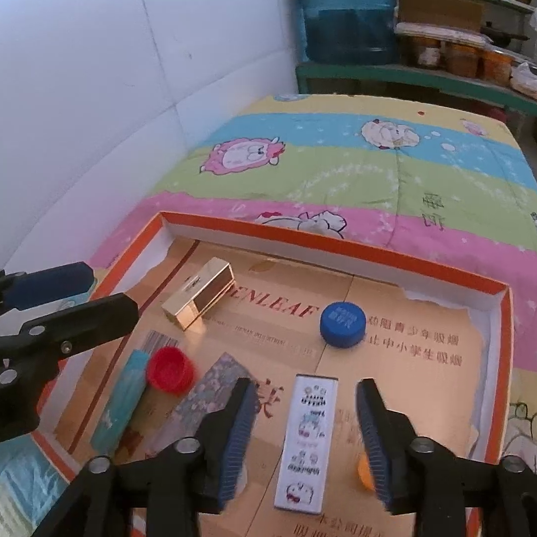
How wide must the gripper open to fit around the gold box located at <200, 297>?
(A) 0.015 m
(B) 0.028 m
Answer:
(B)
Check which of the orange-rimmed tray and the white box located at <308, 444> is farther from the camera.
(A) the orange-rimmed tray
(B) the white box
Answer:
(A)
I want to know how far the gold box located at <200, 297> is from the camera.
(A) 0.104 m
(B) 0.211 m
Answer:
(B)
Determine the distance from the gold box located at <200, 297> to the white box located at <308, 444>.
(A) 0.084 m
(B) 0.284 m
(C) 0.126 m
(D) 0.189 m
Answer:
(C)
